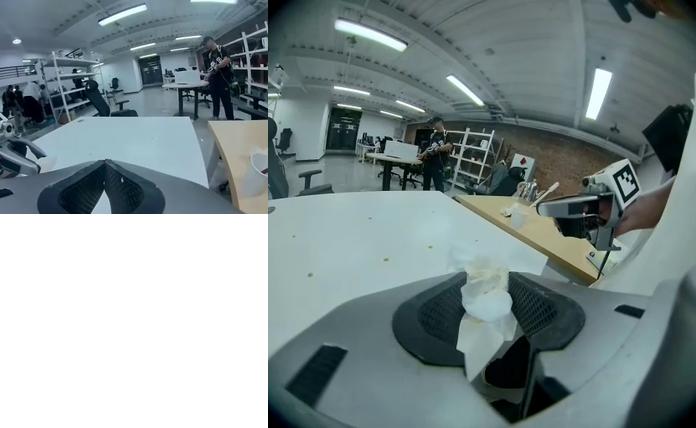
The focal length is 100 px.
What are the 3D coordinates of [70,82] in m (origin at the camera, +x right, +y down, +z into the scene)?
(-2.233, -0.917, 3.212)

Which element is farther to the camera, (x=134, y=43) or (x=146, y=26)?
(x=134, y=43)

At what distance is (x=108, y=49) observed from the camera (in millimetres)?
4784

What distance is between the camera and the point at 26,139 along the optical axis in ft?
0.518

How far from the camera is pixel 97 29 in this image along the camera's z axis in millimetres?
2846

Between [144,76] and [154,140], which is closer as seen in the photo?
[154,140]

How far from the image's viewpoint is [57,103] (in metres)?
2.358

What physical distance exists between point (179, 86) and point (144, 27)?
9.183 feet

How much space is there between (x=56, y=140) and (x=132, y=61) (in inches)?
202.52

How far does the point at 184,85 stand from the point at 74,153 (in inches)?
83.16

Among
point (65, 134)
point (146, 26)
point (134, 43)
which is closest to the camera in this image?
point (65, 134)

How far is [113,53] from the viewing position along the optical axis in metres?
4.867

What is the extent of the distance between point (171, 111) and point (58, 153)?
2.886 m

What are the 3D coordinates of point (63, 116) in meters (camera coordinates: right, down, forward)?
(-1.719, 0.246, 2.164)

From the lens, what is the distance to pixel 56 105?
2.356 meters

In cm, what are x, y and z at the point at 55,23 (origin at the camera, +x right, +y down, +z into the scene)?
(-185.4, -222.2, 176.3)

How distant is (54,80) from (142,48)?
4542mm

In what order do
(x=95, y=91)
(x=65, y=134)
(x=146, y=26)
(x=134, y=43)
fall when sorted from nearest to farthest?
(x=65, y=134) → (x=95, y=91) → (x=146, y=26) → (x=134, y=43)

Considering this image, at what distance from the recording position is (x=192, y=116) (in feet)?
7.733

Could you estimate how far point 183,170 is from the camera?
0.247m

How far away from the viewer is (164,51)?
5182 mm

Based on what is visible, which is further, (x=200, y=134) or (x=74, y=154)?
(x=200, y=134)

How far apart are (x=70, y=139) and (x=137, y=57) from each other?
546.9 cm
